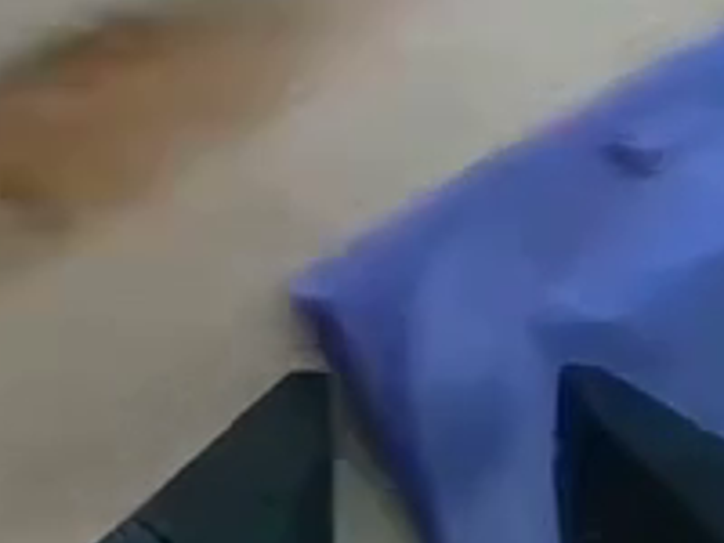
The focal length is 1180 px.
(1) Please tell me the depth of the surface at (x=479, y=428) as seen from the camera. In cm, please.
Solution: 10.9 cm
(2) Compute the norm of the vector from the surface at (x=331, y=258) to the surface at (x=465, y=237). In cm, please.
Solution: 1.3 cm
(3) Depth to the surface at (x=331, y=258), please. In cm, please.
Solution: 10.9 cm
(4) Estimate depth: the surface at (x=381, y=410). In cm, please.
Solution: 10.7 cm
